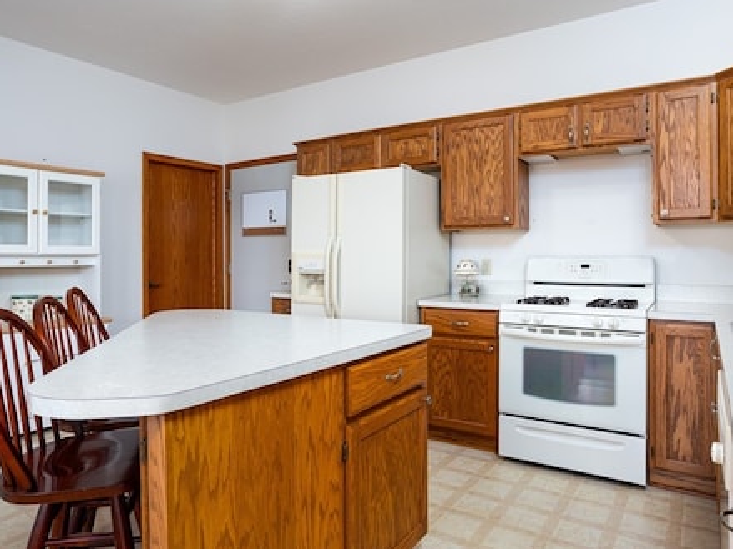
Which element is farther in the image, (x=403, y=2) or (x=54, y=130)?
(x=54, y=130)

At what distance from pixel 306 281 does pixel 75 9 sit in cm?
227

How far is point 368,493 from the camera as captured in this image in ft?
5.62

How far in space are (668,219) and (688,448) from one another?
117 cm

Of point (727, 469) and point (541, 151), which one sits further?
point (541, 151)

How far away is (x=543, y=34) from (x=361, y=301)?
84.3 inches

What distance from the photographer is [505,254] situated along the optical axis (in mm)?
3709

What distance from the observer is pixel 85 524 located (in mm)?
1880

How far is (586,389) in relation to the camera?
114 inches

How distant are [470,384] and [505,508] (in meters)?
0.84

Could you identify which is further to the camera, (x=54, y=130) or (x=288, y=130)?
(x=288, y=130)

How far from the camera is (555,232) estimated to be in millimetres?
3523

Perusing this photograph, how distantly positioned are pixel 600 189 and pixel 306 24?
7.05 ft

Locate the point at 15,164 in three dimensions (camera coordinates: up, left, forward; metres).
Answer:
(0.70, 2.23, 3.28)

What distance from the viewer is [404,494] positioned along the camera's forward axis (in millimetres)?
1909

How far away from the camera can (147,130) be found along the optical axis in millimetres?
4507

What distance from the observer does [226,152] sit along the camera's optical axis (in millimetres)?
5251

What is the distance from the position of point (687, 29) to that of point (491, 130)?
1.20m

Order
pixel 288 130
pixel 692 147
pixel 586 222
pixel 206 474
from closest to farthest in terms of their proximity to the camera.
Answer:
pixel 206 474
pixel 692 147
pixel 586 222
pixel 288 130

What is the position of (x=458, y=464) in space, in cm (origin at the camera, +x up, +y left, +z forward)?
(-108, -52, 307)

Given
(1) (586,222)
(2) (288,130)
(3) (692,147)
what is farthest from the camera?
(2) (288,130)

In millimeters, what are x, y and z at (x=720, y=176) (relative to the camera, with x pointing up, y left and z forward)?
(498, -1777, 2737)

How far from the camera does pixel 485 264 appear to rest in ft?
12.4
